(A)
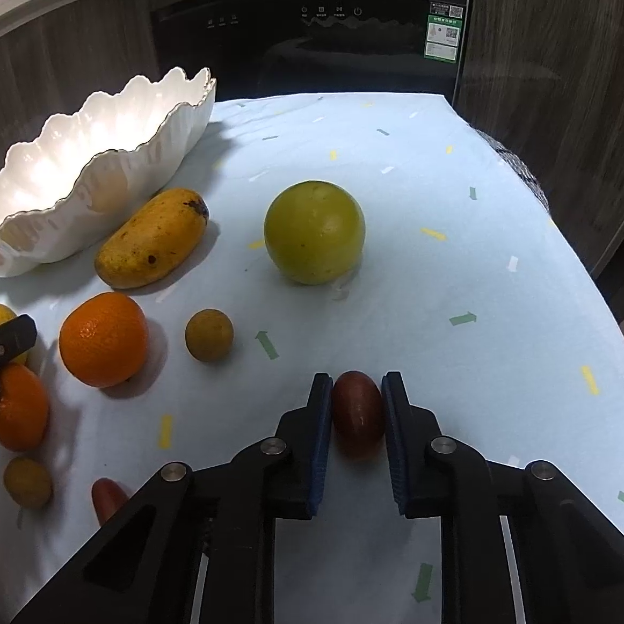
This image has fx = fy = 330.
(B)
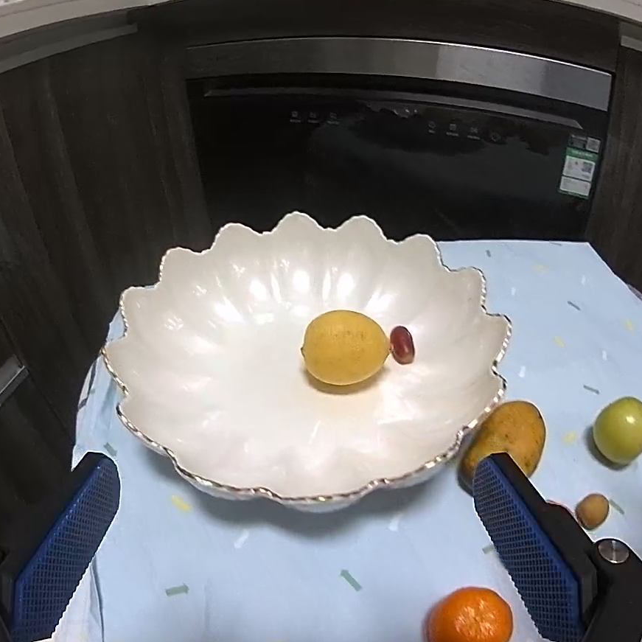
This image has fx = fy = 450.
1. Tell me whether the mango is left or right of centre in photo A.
Left.
